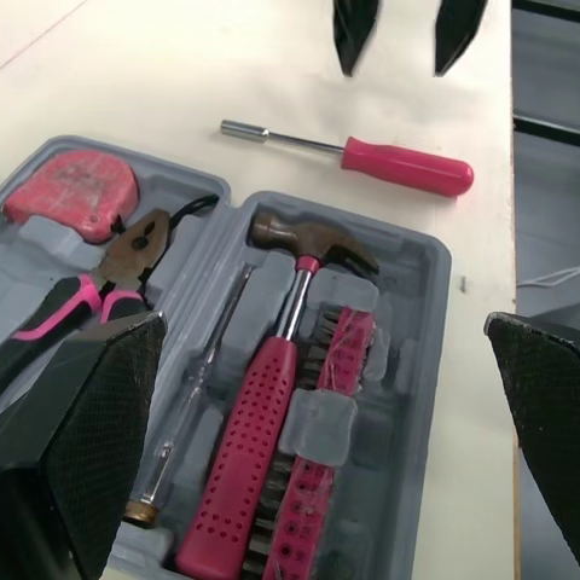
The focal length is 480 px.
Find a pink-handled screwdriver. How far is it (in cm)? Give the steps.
Position in the image: (418, 169)
Edges: (222, 126), (472, 182)
Size in pixels = sqrt((472 - 222)^2 + (182 - 126)^2) = 256 px
True size ≈ 17.5 cm
Depth = focal length * true size / size in pixels = 480 * 17.5 / 256 = 32.8 cm
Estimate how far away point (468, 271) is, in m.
0.285
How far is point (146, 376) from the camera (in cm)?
9.0
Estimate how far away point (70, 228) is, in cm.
24.8
